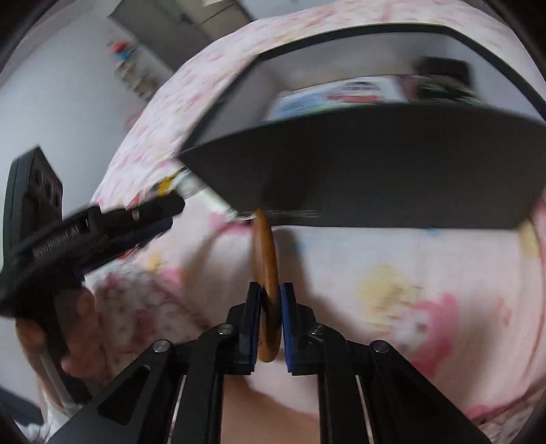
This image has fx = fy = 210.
| camera depth of the surface at (129, 116) (centimetres) | 176.7 |
| sensor-to-surface at (233, 88) distance (centimetres) | 20.1 |
| the surface at (438, 146) depth estimate (centimetres) | 7.2 |
| front-most of the surface at (183, 146), the surface at (224, 98) | surface at (183, 146) |
| the surface at (169, 121) range from camera (centimetres) | 56.9 |
| depth at the surface at (182, 164) (centimetres) | 15.3 |
